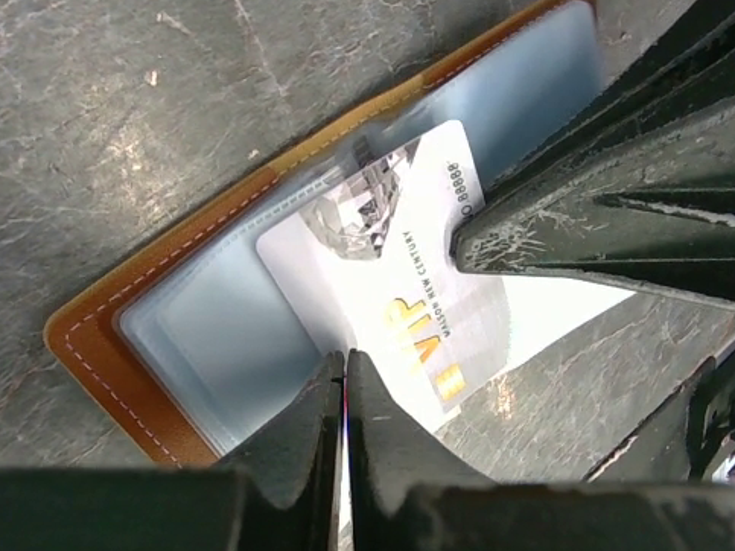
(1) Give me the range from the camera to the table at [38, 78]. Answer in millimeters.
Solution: 101
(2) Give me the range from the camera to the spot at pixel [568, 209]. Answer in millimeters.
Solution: 138
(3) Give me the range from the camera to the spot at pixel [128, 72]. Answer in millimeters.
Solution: 110
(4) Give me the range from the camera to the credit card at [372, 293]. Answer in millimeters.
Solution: 144
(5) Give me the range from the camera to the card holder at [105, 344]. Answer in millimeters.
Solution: 116
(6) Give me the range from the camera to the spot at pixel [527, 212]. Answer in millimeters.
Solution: 139
